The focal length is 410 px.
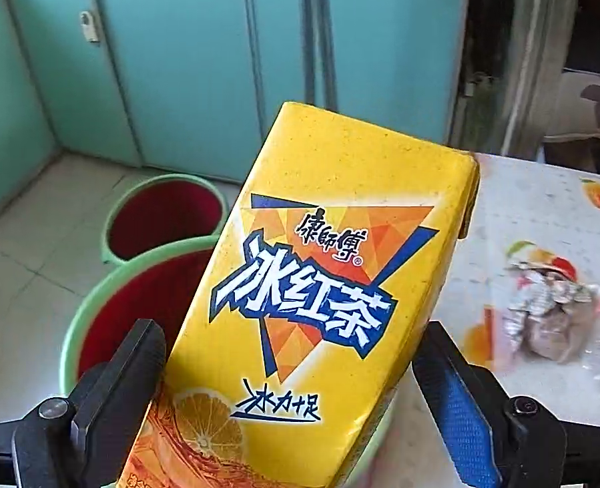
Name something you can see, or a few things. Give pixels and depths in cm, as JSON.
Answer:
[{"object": "fruit-print table", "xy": [527, 201], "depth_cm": 40.4}, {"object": "yellow iced-tea carton", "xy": [307, 322], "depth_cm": 9.3}, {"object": "smaller red bucket", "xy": [167, 221], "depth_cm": 82.0}, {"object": "green-rimmed red bucket", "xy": [93, 322], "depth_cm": 29.1}, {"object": "crumpled wrapper", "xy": [547, 308], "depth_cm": 25.6}]

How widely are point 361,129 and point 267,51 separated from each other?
2.526 feet

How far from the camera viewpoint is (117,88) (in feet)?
3.19

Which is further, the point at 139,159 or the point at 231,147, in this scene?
the point at 139,159

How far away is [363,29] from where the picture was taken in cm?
67.4

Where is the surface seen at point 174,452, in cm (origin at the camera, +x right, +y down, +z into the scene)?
(-3.2, 5.6, 9.5)

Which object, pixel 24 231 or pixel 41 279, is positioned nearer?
pixel 41 279

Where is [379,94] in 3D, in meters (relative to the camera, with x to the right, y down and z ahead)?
(0.159, -0.293, 0.763)

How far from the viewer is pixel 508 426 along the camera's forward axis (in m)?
0.07

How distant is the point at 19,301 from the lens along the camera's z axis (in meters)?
0.86

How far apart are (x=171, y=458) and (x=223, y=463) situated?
0.052 ft

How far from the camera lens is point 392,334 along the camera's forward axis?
8.8cm

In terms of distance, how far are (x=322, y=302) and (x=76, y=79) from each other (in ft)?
4.00

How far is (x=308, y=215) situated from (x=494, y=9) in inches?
32.44

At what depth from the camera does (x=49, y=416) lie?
66mm

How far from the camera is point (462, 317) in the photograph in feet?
1.04

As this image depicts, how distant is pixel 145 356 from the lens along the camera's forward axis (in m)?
0.10

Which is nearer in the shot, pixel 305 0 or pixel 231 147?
pixel 305 0
